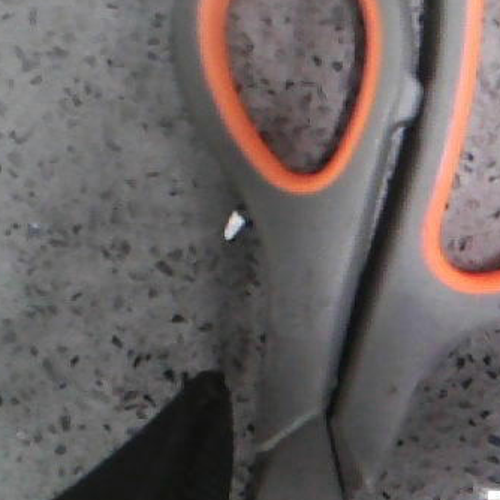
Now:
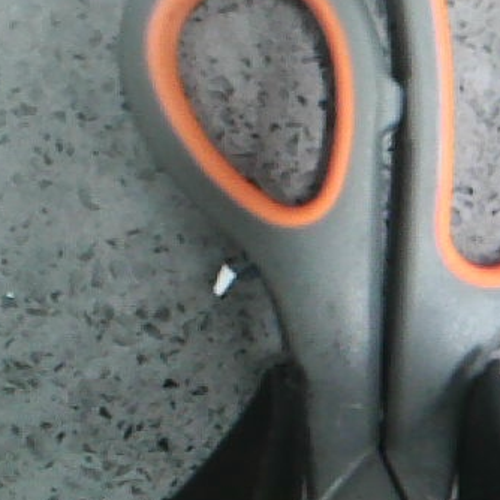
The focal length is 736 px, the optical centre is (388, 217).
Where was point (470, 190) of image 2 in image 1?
[470, 157]
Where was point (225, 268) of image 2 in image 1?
[235, 215]
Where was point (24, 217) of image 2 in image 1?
[52, 154]
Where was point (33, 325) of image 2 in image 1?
[55, 255]
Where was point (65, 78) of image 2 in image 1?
[97, 25]
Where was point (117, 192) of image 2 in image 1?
[140, 136]
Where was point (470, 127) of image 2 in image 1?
[476, 97]
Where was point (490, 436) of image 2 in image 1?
on the gripper
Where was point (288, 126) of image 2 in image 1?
[303, 84]
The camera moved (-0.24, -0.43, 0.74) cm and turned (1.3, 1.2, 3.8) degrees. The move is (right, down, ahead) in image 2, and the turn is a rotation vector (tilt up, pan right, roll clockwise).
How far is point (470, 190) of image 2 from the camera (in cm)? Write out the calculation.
In image 1: (470, 157)
Lens distortion: small
With the camera's turn undone = (470, 157) rotated by (-1.3, -1.2, -3.8) degrees = (451, 169)
Parallax in y = 169 − 190 = -21 px
Pixels from centre = 169 − 217 = -48 px
Depth = (focal length × move down − pixels from centre × move ahead) / parallax = (736 × (-0.43) − (-48) × 0.74) / (-21) = (-316.48 − (-35.52)) / (-21) = -280.96 / (-21) = 13.4 cm
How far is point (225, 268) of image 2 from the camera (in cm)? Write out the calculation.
In image 1: (235, 215)
Lens distortion: small
With the camera's turn undone = (235, 215) rotated by (-1.3, -1.2, -3.8) degrees = (220, 242)
Parallax in y = 242 − 268 = -26 px
Pixels from centre = 242 − 217 = 25 px
Depth = (focal length × move down − pixels from centre × move ahead) / parallax = (736 × (-0.43) − 25 × 0.74) / (-26) = (-316.48 − 18.5) / (-26) = -334.98 / (-26) = 12.9 cm
